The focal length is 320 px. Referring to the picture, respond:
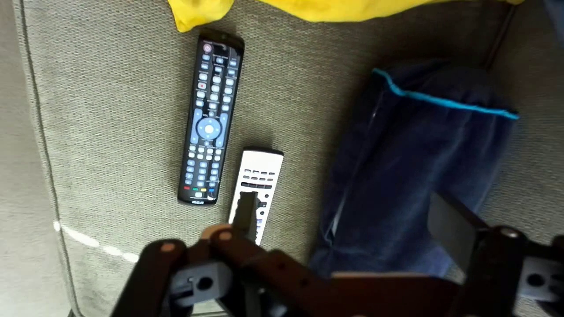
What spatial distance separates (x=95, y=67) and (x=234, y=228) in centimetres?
31.1

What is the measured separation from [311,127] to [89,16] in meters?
0.268

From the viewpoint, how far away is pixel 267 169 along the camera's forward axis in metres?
0.406

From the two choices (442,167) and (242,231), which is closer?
(242,231)

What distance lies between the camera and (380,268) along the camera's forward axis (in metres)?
0.380

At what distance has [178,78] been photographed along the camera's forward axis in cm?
36.0

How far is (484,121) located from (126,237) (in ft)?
1.448

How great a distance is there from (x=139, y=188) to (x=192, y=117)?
12.3cm

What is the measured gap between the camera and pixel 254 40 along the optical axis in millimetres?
361

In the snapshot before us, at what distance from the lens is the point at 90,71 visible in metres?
0.343

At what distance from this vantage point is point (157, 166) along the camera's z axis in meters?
0.397

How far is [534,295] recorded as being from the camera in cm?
11.4

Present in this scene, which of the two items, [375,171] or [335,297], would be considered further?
[375,171]

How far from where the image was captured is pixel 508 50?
0.384m

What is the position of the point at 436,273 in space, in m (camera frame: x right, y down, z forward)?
(0.179, 0.134, 0.382)

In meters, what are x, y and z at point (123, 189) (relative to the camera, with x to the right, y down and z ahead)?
(-0.200, 0.036, 0.402)

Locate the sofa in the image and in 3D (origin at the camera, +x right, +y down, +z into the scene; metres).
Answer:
(110, 132), at (-0.199, -0.032, 0.372)

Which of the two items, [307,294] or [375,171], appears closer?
[307,294]
